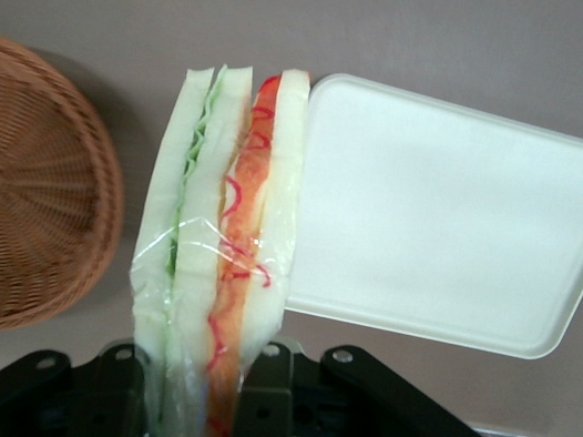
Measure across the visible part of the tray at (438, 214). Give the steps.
Physical span: about 27.2 cm
Opposite edges: (426, 337), (473, 109)
Span in pixels = sqrt((473 - 426)^2 + (337 - 109)^2) = 233 px
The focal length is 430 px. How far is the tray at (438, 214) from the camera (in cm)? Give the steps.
Distance = focal length * physical span / span in pixels = 430 * 27.2 / 233 = 50.2 cm
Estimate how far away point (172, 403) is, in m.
0.11
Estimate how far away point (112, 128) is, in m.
0.45
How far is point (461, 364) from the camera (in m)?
0.53
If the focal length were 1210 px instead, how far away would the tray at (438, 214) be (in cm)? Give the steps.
Distance = focal length * physical span / span in pixels = 1210 * 27.2 / 233 = 141.3 cm
